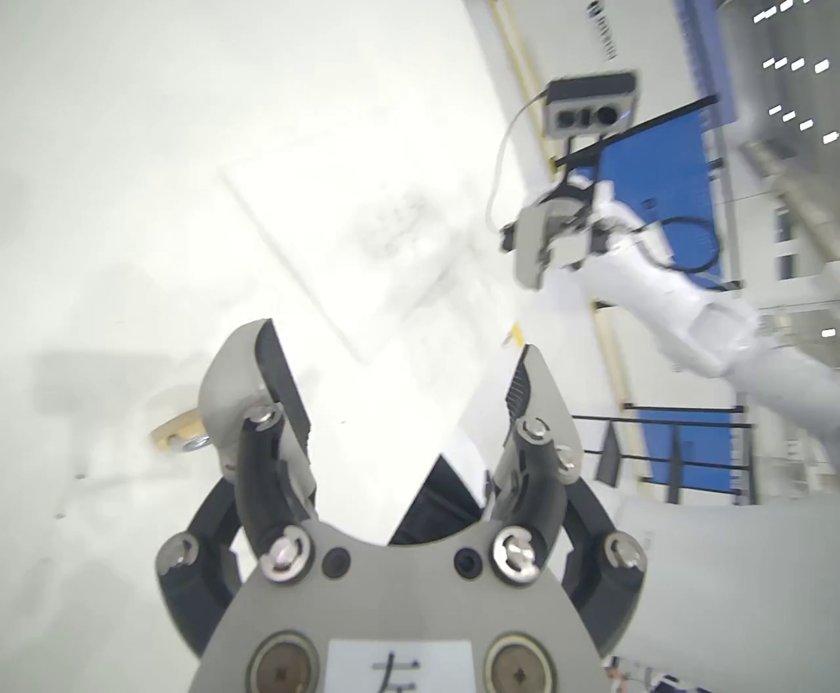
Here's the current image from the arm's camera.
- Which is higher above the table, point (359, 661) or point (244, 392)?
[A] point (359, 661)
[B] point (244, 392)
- A
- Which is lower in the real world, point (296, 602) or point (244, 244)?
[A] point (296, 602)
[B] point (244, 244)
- B
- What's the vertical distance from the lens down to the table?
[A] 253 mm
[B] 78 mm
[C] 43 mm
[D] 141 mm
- A
